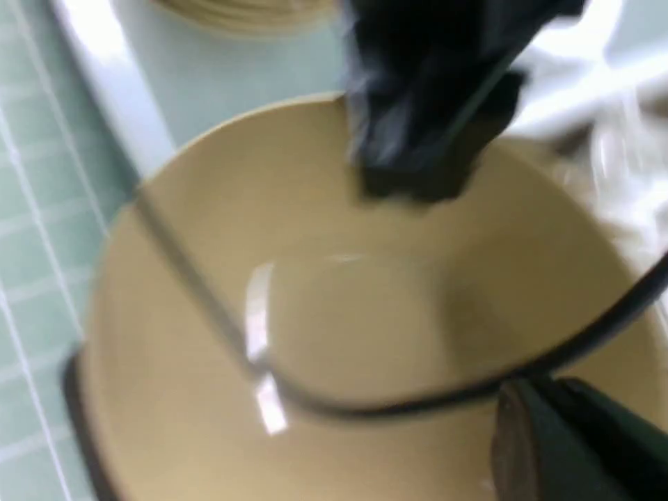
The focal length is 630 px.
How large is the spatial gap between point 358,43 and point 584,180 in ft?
1.226

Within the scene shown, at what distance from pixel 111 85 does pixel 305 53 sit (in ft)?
0.762

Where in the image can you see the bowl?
(342,314)

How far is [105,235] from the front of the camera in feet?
1.499

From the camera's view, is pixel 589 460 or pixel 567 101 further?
pixel 567 101

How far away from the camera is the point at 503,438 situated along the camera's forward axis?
0.103m

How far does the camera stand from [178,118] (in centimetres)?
49.2

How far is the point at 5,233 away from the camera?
43.9 centimetres

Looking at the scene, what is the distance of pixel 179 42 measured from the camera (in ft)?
1.672

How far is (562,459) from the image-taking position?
0.089 metres

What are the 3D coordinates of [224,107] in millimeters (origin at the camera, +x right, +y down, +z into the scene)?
(-88, -114, 504)

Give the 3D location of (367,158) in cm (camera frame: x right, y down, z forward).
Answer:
(1.2, -3.3, 22.7)

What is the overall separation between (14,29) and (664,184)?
0.510 meters

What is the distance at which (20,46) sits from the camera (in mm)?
480

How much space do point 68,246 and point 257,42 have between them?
0.227m

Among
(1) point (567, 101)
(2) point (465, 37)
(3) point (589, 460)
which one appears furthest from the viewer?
(1) point (567, 101)

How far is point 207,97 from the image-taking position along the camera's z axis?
50.2 centimetres

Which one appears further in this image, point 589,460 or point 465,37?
point 465,37
